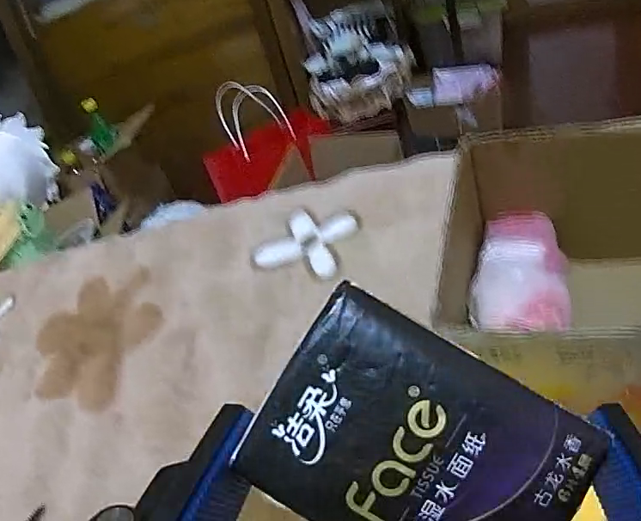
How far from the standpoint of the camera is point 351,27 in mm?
1308

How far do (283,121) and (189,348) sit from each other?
649mm

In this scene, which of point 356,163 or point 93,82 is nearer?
point 356,163

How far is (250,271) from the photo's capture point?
446mm

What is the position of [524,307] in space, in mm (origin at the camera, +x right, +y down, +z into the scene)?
(103, 24, 256)

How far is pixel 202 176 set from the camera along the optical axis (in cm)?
157.6

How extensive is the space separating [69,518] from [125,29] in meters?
1.34

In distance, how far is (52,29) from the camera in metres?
1.28

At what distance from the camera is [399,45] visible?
4.452 feet

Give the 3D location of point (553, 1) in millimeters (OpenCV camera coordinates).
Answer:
(872, -1039, 1766)

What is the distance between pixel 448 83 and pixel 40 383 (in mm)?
1164

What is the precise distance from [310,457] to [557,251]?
0.24 meters

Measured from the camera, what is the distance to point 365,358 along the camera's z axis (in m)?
0.10

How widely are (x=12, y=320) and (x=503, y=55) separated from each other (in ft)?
5.56

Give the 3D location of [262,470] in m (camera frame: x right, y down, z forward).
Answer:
(-0.012, 0.040, 0.097)

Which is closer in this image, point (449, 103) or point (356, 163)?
point (356, 163)

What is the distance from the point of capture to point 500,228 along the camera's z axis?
1.045ft

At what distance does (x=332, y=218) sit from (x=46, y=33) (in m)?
1.30

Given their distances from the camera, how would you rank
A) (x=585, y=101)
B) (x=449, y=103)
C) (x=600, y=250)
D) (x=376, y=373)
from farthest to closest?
(x=585, y=101), (x=449, y=103), (x=600, y=250), (x=376, y=373)

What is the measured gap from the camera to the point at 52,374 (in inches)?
16.84

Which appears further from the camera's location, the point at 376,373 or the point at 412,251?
the point at 412,251

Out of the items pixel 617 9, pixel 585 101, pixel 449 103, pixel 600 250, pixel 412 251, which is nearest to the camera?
pixel 600 250

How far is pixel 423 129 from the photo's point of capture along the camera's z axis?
1258 millimetres
